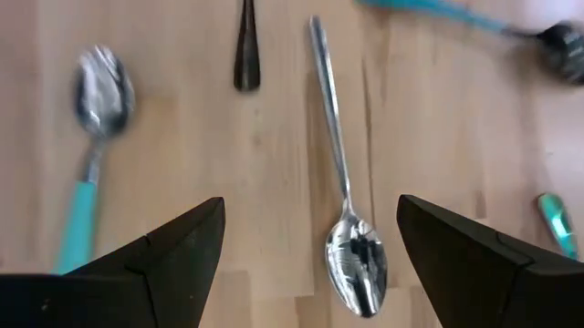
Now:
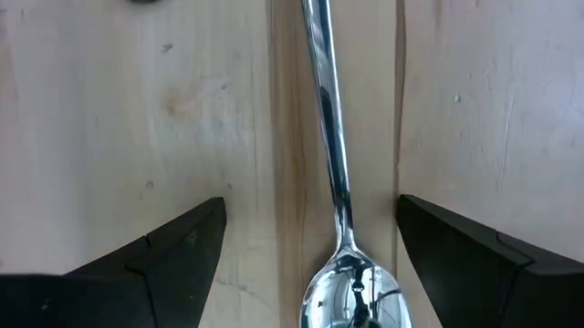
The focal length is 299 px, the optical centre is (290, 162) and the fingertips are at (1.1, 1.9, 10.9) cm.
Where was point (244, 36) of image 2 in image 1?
[293, 109]
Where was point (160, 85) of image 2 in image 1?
[251, 130]
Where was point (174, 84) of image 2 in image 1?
[259, 130]
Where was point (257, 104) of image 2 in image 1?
[300, 140]
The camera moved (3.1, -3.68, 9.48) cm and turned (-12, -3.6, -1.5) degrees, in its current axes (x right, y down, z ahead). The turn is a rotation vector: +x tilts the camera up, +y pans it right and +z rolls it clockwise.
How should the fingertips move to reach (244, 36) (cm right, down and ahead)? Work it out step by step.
Match in image 1: (293, 109)
Lens distortion: small
Without the rotation = (293, 109) rotated by (12, 3.6, 1.5) degrees = (315, 41)
Shift in x = 315 - 244 = 71 px
Pixels from centre = 315 - 290 = 25 px
Depth = (focal length * move right - pixels from centre * move ahead) / shift = (299 * 3.1 - 25 * 9.48) / 71 = (926.9 - 237) / 71 = 689.9 / 71 = 9.7 cm
Right of the camera = (x - centre x) * depth / focal length = (244 - 290) * 9.7 / 299 = -1.5 cm
Down from the camera = (y - centre y) * depth / focal length = (36 - 162) * 9.7 / 299 = -4.1 cm
From the fingertips = (right, down, depth) - fingertips = (-1.5, -4.1, 9.7) - (1.1, 1.9, 10.9) = (-2.6, -6.0, -1.2) cm
Between the fingers? no
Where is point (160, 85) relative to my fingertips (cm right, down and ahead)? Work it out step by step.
Match in image 1: (251, 130)
Lens distortion: small
Without the rotation = (251, 130) rotated by (12, 3.6, 1.5) degrees = (270, 64)
Shift in x = 270 - 160 = 110 px
Pixels from centre = 270 - 290 = -20 px
Depth = (focal length * move right - pixels from centre * move ahead) / shift = (299 * 3.1 - (-20) * 9.48) / 110 = (926.9 - (-189.6)) / 110 = 1116.5 / 110 = 10.2 cm
Right of the camera = (x - centre x) * depth / focal length = (160 - 290) * 10.2 / 299 = -4.4 cm
Down from the camera = (y - centre y) * depth / focal length = (85 - 162) * 10.2 / 299 = -2.6 cm
From the fingertips = (right, down, depth) - fingertips = (-4.4, -2.6, 10.2) - (1.1, 1.9, 10.9) = (-5.5, -4.5, -0.7) cm
Between the fingers? no
